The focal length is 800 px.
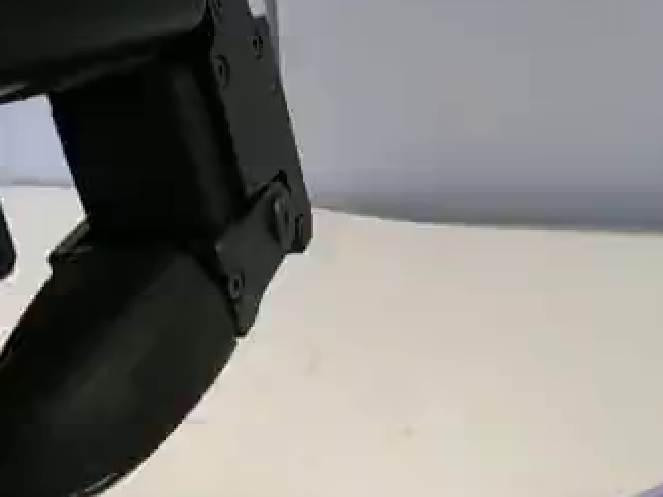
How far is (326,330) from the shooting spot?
0.37 metres

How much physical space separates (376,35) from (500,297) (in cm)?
14.9

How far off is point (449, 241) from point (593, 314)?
0.09m

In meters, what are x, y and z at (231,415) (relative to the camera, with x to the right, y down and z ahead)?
(-0.040, 0.066, 0.313)

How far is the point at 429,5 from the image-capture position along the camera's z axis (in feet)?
1.34

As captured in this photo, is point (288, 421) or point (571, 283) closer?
point (288, 421)

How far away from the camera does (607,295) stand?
1.296ft

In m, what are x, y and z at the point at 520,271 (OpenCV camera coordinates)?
(0.093, 0.011, 0.416)

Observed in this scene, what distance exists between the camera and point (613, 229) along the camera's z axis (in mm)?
455

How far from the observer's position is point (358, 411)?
0.32m

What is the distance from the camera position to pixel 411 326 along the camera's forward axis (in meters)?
0.37

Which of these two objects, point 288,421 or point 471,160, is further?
point 471,160

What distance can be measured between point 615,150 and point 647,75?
0.04 meters

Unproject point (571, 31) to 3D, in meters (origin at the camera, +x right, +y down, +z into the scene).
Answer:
(0.115, -0.107, 0.405)

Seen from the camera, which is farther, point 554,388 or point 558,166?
point 558,166

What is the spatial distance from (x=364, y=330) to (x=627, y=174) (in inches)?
6.74

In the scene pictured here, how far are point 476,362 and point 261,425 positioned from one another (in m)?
0.10

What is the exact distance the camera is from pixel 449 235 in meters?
0.45

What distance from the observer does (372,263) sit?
42.6 cm

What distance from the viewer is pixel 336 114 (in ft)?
1.48

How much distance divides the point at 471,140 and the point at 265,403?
0.655ft
